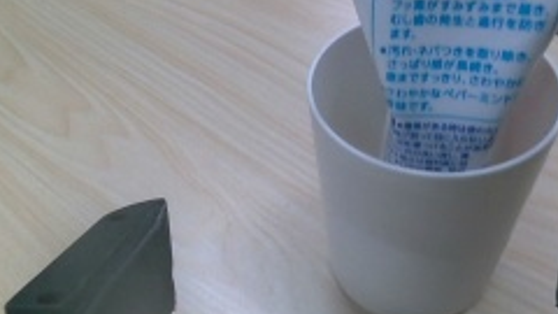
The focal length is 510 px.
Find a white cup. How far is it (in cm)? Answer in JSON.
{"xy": [433, 196], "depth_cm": 13.4}
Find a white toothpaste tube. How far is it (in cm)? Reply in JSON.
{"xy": [468, 22], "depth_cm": 11.3}
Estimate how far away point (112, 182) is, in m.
0.266
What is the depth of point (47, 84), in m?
0.324
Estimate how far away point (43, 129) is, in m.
0.297
